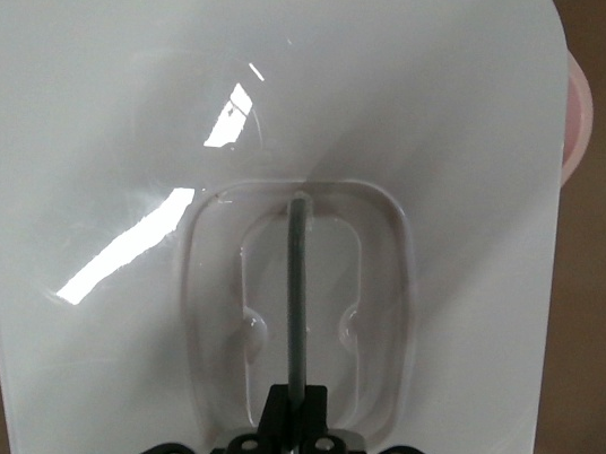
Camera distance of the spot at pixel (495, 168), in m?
0.179 meters
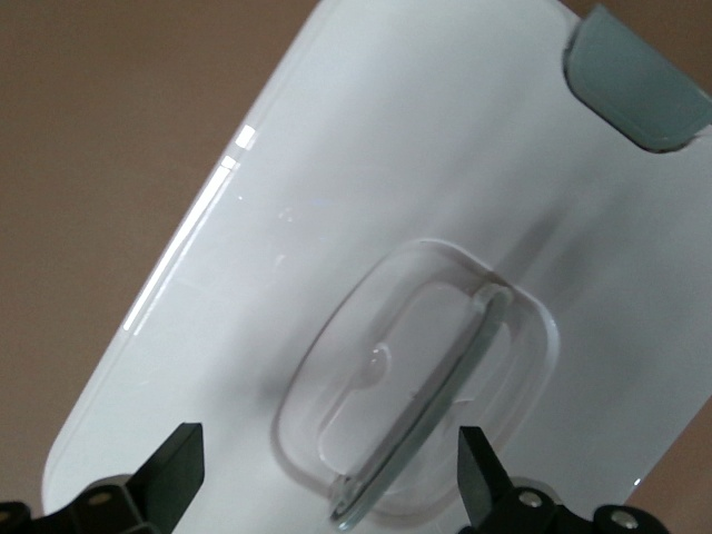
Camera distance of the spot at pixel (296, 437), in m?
0.192 meters
